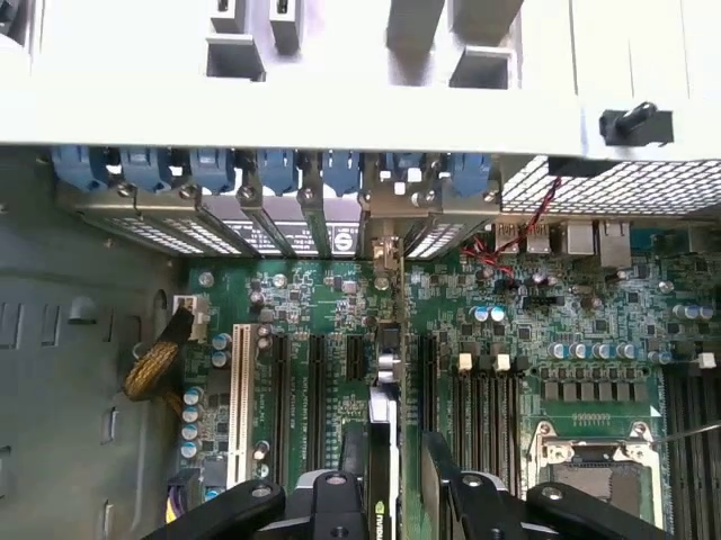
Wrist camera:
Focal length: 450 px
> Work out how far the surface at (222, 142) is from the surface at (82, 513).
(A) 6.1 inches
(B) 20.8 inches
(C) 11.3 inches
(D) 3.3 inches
(A) 6.1 inches
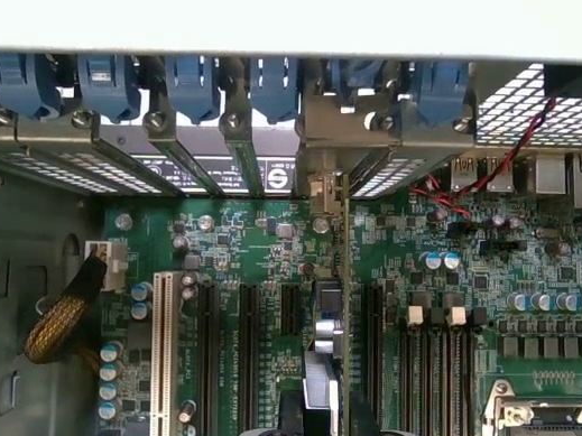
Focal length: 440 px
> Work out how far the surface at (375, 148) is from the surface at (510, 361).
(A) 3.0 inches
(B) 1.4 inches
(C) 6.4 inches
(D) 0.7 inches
(C) 6.4 inches
